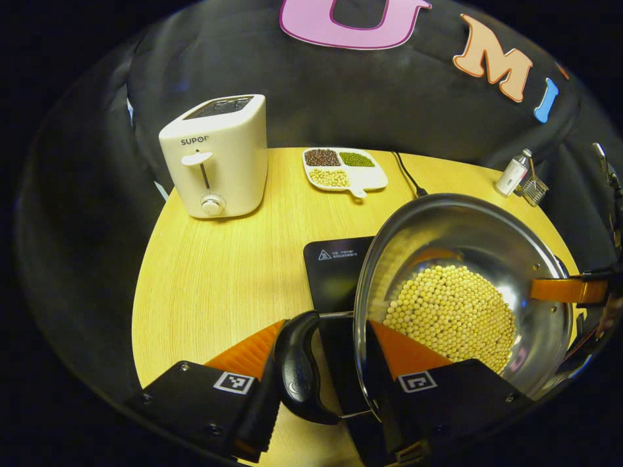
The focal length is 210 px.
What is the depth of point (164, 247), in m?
0.223
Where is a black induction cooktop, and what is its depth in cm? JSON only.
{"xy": [336, 265], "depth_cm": 20.2}
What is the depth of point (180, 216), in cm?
26.0
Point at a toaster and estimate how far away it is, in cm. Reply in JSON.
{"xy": [219, 157], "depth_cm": 19.0}
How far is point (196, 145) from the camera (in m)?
0.169
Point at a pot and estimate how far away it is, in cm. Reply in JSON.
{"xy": [432, 219], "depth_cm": 17.2}
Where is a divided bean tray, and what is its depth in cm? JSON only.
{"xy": [344, 169], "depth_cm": 36.5}
